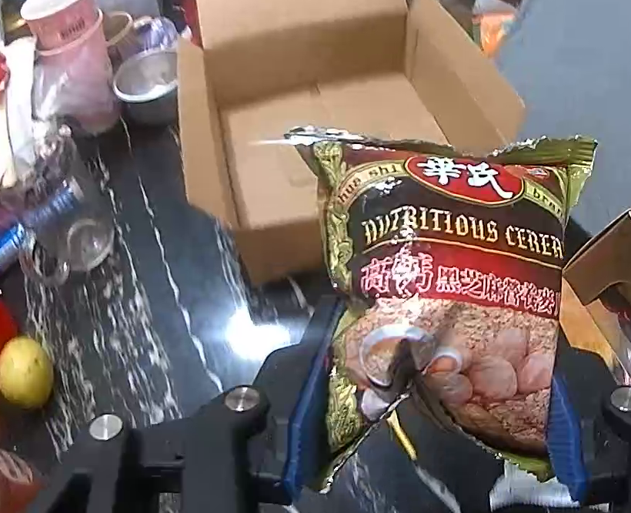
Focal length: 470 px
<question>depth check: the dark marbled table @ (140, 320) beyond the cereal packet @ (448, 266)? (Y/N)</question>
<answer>Y</answer>
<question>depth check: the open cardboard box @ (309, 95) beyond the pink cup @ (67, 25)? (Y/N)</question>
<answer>Y</answer>
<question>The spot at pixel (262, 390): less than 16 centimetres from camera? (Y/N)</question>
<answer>Y</answer>
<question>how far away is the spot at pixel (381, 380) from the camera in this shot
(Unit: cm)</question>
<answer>around 8.6 centimetres</answer>
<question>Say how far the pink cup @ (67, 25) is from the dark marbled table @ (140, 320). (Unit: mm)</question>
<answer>around 292 millimetres</answer>
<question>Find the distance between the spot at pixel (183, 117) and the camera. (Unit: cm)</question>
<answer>around 35.5 centimetres</answer>
